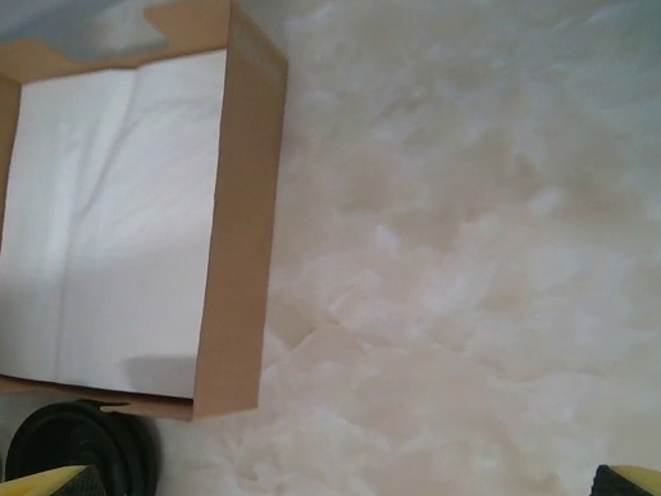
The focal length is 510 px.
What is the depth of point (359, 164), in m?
0.27
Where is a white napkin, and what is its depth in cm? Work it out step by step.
Position in the image: (110, 186)
Edges: (89, 386), (125, 71)
Apparent size = sqrt((125 - 89)**2 + (386 - 71)**2) = 317 px
Real size ~ 19.9 cm
Distance from the camera = focal length * real size / apparent size = 510 * 19.9 / 317 = 32.0 cm
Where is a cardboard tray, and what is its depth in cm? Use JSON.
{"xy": [208, 23], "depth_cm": 26.8}
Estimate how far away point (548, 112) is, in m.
0.24
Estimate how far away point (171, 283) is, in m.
0.29
